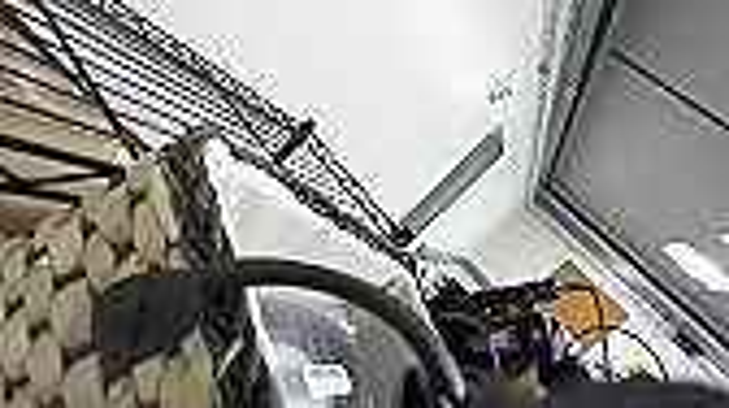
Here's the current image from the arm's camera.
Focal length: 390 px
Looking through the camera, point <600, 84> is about 1.920 m away.
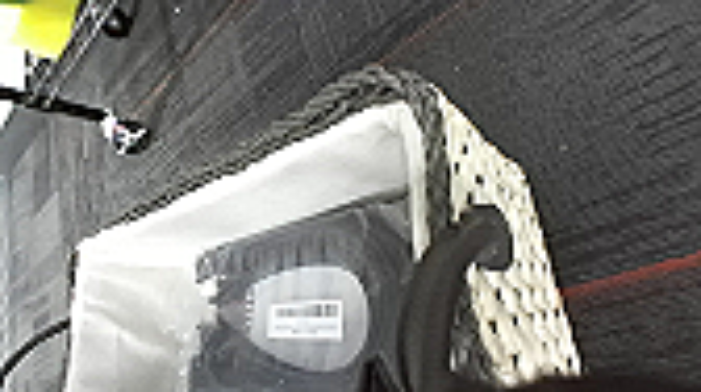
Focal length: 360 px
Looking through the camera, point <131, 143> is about 1.114 m away.
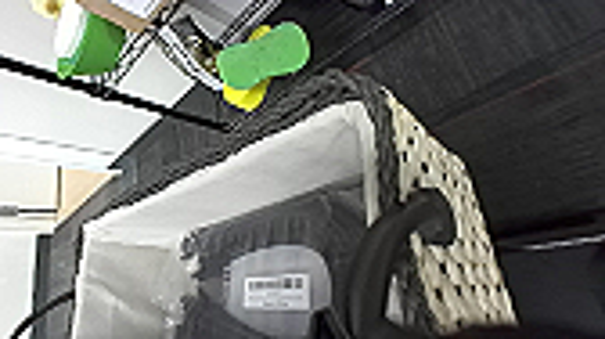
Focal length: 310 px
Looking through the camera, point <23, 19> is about 0.582 m away.
